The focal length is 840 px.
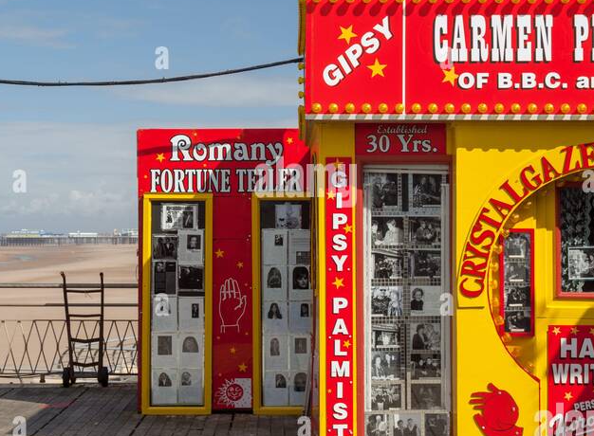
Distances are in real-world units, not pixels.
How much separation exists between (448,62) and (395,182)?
129cm

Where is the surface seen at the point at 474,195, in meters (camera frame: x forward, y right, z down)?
(8.20, 1.73, -0.22)

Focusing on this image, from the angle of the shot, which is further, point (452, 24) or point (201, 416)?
point (201, 416)

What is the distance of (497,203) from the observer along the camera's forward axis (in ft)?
26.9

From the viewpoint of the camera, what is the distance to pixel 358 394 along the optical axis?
8289 millimetres

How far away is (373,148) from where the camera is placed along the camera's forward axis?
8352 millimetres

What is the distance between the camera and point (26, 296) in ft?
104

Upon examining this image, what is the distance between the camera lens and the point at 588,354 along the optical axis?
8200 mm

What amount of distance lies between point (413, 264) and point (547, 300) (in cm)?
136

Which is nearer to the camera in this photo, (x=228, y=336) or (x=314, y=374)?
(x=314, y=374)

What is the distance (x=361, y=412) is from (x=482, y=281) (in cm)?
177

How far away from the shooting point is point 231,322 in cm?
1086

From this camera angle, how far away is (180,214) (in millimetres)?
10915

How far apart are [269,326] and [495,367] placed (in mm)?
3540

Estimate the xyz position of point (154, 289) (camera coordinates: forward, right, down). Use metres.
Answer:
(10.88, -1.83, 0.92)

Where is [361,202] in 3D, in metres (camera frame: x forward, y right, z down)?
(8.36, 0.64, -0.15)

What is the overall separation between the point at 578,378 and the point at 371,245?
2.40 metres

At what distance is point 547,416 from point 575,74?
132 inches

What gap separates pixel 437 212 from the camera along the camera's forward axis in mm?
8495

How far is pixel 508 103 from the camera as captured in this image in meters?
8.14
